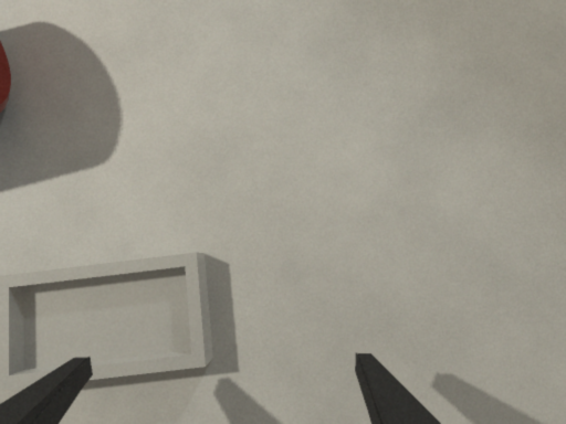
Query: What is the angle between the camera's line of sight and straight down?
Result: 9°
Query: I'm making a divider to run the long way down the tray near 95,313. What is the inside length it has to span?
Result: 7.5 centimetres
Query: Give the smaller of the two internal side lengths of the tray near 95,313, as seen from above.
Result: 3.6 centimetres
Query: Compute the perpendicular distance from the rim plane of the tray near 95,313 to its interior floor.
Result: 0.8 centimetres
